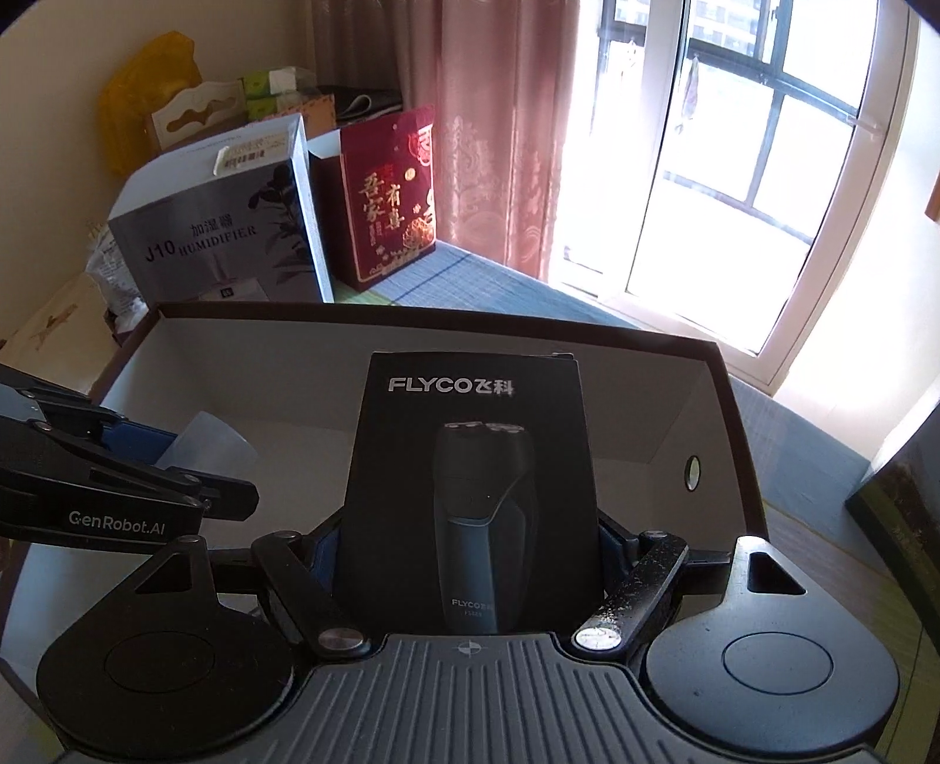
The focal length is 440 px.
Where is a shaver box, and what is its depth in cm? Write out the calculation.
Pixel: (471, 473)
Endpoints: (346, 493), (594, 493)
Size in pixels = 594 - 346 = 248 px
Actual size ≈ 6.9 cm
Depth = focal length * actual size / size in pixels = 440 * 6.9 / 248 = 12.2 cm
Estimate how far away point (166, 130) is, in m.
0.820
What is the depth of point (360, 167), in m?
0.316
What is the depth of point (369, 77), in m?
1.228
